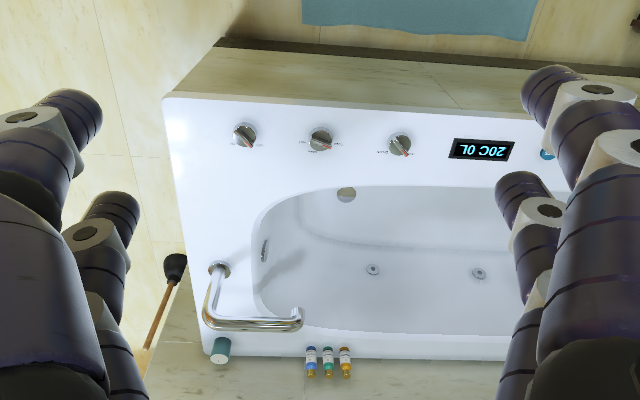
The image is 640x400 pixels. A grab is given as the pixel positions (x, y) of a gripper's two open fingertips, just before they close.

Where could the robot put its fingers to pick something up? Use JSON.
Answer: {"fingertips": [[303, 139], [338, 137]]}

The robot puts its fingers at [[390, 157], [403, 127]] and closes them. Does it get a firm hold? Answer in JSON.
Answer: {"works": true}

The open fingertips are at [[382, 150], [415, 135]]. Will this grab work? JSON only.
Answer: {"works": true}

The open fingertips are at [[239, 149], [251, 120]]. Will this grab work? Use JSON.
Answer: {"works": true}

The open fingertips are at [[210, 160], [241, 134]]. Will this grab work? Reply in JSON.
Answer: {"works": false, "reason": "finger_hits_object"}

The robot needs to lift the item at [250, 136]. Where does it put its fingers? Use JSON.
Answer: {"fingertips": [[227, 127], [262, 140]]}

